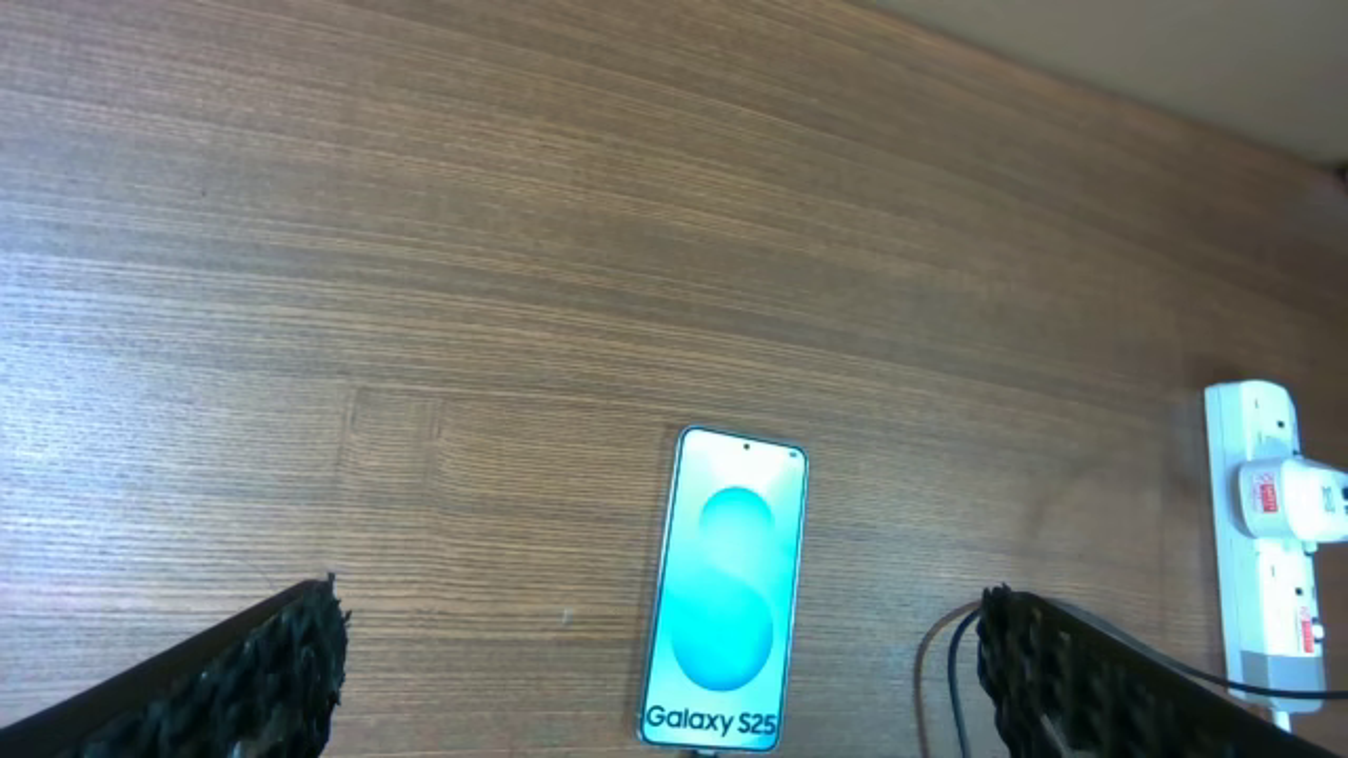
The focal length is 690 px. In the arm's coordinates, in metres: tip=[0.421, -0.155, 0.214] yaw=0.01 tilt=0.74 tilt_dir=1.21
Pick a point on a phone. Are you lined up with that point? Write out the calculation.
Phone: at (712, 702)
Spot straight below the gripper: (512, 563)
Gap right in the picture: about 0.093 m
Gap up in the picture: about -0.062 m
Picture right, in the arm's axes = (cos(yaw), sin(yaw)) = (cos(0.01), sin(0.01)) = (1.000, 0.010)
Picture up, in the arm's axes = (-sin(yaw), cos(yaw)) = (-0.010, 1.000)
Move = gap right * picture right + gap up * picture up = 0.093 * (1.000, 0.010) + (-0.062) * (-0.010, 1.000) = (0.094, -0.061) m
New position = tip + move = (0.421, -0.155) + (0.094, -0.061) = (0.515, -0.216) m
Distance to move = sqrt(0.094^2 + (-0.061)^2) = 0.112 m
Lined up (within 0.02 m)? 0.112 >= 0.02, so no
